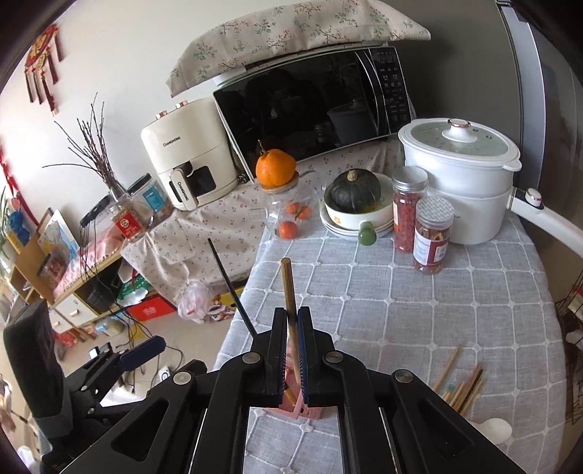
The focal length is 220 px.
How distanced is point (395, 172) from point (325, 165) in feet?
0.943

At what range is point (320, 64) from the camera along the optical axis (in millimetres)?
348

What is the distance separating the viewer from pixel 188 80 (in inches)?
11.55

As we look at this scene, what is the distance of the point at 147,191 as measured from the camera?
0.550m

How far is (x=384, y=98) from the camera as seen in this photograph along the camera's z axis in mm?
404

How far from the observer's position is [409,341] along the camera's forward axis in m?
0.267

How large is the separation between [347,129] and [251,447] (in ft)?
2.126

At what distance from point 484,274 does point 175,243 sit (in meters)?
0.763

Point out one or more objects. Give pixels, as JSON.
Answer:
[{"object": "basket", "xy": [288, 405]}, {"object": "wooden chopstick", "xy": [288, 288]}]

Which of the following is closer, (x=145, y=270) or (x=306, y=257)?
(x=306, y=257)

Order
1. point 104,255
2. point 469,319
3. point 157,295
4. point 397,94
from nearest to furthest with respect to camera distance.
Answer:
1. point 469,319
2. point 397,94
3. point 104,255
4. point 157,295

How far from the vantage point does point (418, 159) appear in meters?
0.284

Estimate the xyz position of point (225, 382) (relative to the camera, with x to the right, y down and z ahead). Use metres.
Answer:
(-0.023, 0.041, 0.063)

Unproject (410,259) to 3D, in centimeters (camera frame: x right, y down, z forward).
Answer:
(20.6, 0.4, 35.8)

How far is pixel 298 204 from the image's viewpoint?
20.06 inches

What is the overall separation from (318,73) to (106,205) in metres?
0.985

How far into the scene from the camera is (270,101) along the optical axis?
1.305ft

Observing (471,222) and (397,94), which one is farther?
(397,94)
